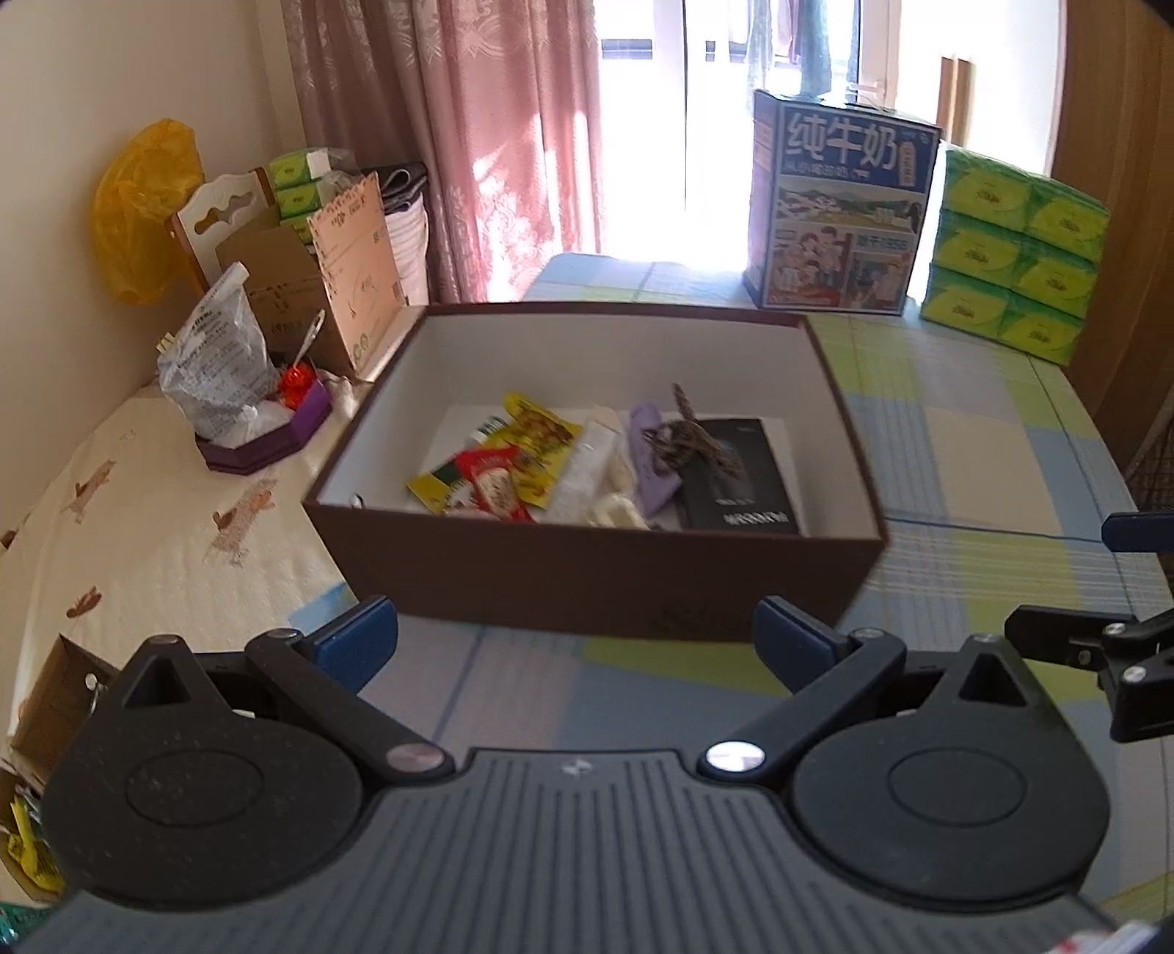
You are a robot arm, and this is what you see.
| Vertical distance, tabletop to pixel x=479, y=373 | 3.9 centimeters |
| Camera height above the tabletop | 33.1 centimeters |
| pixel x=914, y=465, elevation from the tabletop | 0.0 centimeters |
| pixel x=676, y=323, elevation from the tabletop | 9.6 centimeters |
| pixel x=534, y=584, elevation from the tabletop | 6.0 centimeters |
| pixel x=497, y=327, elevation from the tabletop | 8.9 centimeters |
